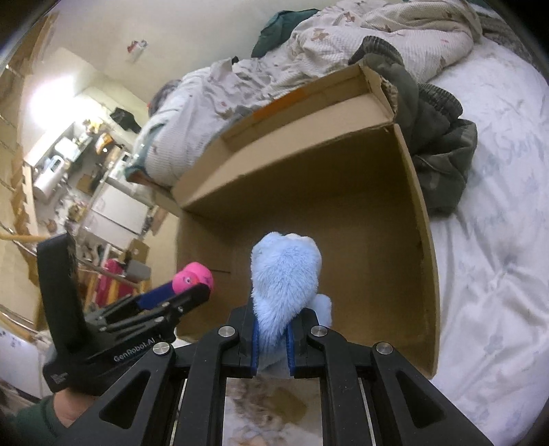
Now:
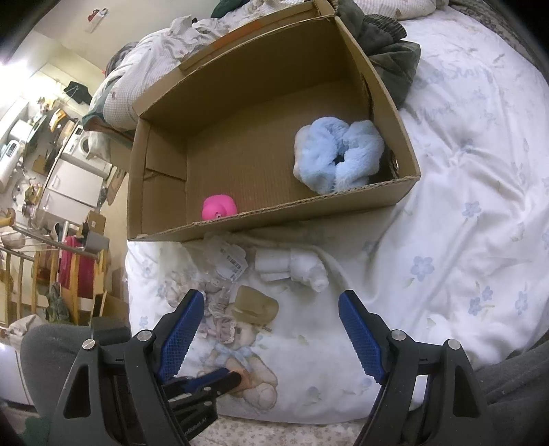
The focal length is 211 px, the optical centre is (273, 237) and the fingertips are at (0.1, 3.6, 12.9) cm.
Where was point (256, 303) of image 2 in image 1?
[287, 406]
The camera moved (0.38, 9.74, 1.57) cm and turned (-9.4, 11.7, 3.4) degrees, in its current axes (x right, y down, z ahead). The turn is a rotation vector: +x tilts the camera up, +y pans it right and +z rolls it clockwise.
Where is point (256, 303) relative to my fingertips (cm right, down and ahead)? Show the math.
In image 1: (287, 406)
Lens distortion: too large to triangulate
Depth ≈ 21.5 cm
Right of the camera ≈ -1.7 cm
Down from the camera ≈ 7.0 cm
From the fingertips = (right, down, depth) - fingertips = (-1.7, 7.0, 21.5) - (0.1, 3.6, 12.9) = (-1.8, 3.4, 8.6) cm
Between the fingers? no
